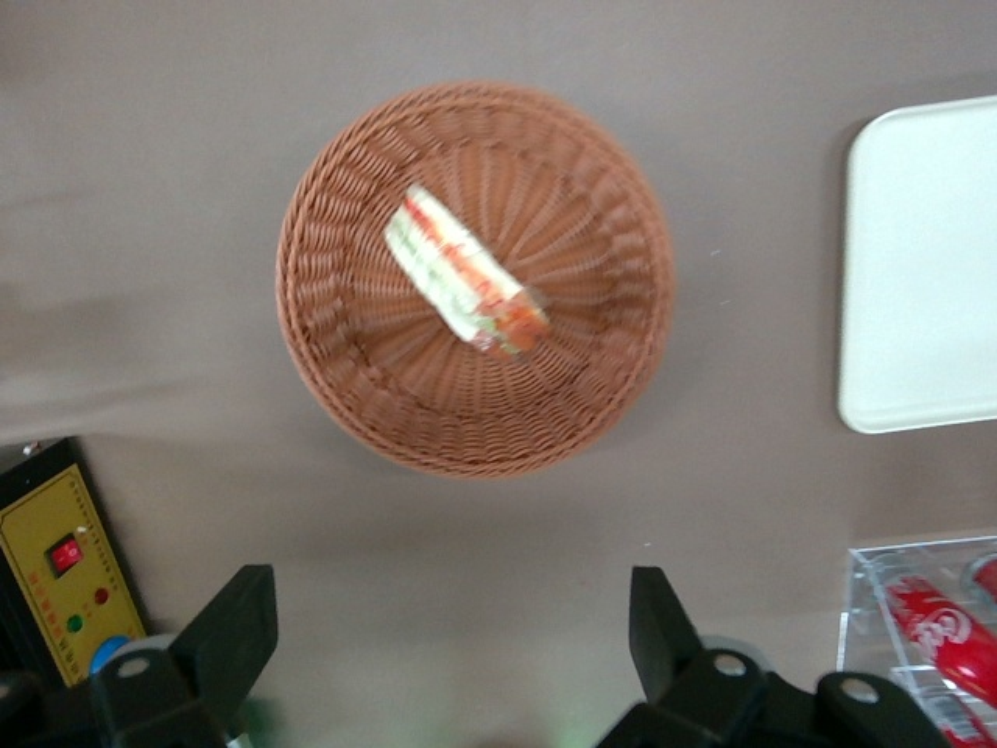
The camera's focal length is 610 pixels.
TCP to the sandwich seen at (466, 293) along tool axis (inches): 9.4
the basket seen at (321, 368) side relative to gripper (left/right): left
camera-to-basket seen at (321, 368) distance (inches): 18.5
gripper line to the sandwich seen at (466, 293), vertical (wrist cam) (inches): 2.8 up
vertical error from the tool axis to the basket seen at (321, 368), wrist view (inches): 0.4 up
